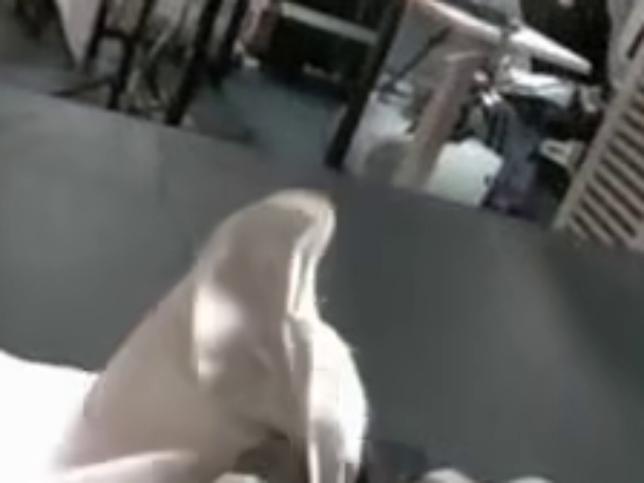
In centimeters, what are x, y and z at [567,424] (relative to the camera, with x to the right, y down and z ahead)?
(12.9, 9.6, 50.3)

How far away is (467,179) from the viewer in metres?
3.04

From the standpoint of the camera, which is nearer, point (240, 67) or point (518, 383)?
point (518, 383)

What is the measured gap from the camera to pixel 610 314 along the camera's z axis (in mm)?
670

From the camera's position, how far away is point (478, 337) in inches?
21.70

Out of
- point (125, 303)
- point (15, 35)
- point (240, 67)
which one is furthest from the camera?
point (240, 67)

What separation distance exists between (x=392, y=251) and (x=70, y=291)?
0.810 ft

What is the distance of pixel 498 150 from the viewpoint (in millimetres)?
3408

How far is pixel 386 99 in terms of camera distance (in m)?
3.24

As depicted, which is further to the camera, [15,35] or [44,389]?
[15,35]

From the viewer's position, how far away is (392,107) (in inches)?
125.02

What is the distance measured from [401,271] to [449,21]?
1.19 metres

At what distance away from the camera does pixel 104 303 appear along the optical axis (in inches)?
16.75

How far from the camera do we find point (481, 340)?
1.801 ft

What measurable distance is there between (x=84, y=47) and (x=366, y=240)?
283.3 cm

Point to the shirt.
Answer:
(237, 352)

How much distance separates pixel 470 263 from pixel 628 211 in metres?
0.98

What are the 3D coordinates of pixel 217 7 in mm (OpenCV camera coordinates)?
(-257, -569, 2288)
